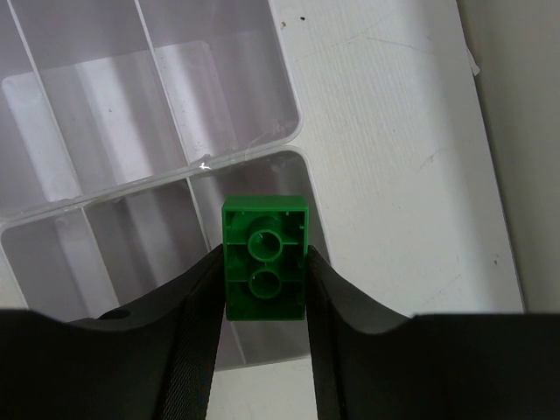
How far left or right should I steer the arm to line up with the containers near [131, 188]? left: 6.1 cm
What's the along-axis gap between the gripper tips and the containers? about 2.4 cm
gap between jaw tips and the green lego? about 2.0 cm
